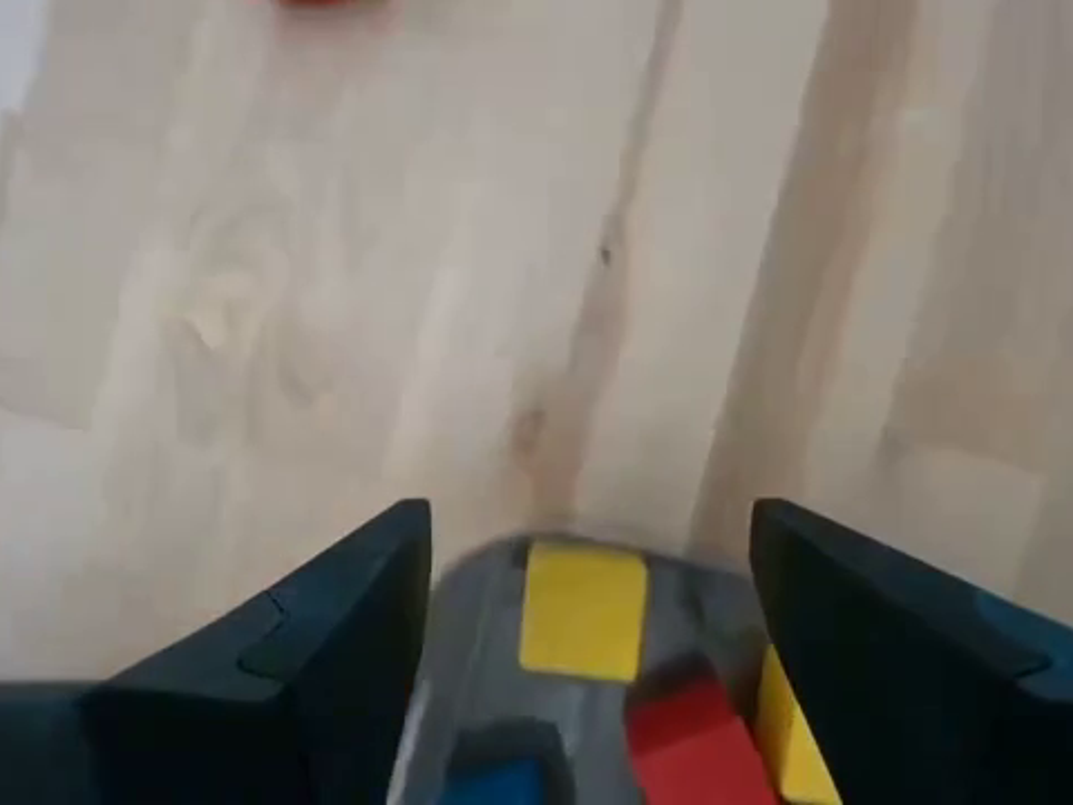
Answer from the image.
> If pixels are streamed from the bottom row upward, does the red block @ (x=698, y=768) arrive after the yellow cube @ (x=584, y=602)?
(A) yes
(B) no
B
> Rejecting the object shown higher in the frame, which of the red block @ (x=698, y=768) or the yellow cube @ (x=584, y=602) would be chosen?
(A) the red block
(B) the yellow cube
A
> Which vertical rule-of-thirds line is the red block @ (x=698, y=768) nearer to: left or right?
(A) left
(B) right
B
